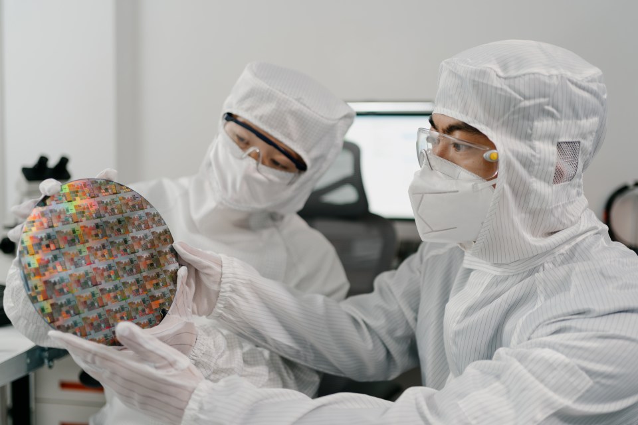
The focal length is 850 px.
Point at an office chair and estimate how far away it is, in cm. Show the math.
Pixel: (353, 245)
Endpoints: (345, 143), (369, 394)
Span in the image = √((369 − 345)² + (394 − 143)²) = 252 px
True span ≈ 54.6 cm
Distance = focal length × true span ÷ span in the image = 850 × 54.6 ÷ 252 = 184.2 cm
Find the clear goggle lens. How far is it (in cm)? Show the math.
Pixel: (456, 153)
Endpoints: (417, 141), (498, 166)
Span in the image = √((498 − 417)² + (166 − 141)²) = 85 px
True span ≈ 11.9 cm
Distance = focal length × true span ÷ span in the image = 850 × 11.9 ÷ 85 = 119.0 cm
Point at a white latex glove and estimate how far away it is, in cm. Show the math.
Pixel: (45, 190)
Endpoints: (6, 233), (111, 168)
Span in the image = √((111 − 6)² + (233 − 168)²) = 123 px
True span ≈ 16.9 cm
Distance = focal length × true span ÷ span in the image = 850 × 16.9 ÷ 123 = 116.8 cm
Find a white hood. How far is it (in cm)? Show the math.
Pixel: (530, 141)
Endpoints: (520, 42), (539, 261)
Span in the image = √((539 − 520)² + (261 − 42)²) = 220 px
True span ≈ 29.9 cm
Distance = focal length × true span ÷ span in the image = 850 × 29.9 ÷ 220 = 115.5 cm
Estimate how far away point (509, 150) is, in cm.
114.2
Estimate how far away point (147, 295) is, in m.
1.124
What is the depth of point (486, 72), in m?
1.144
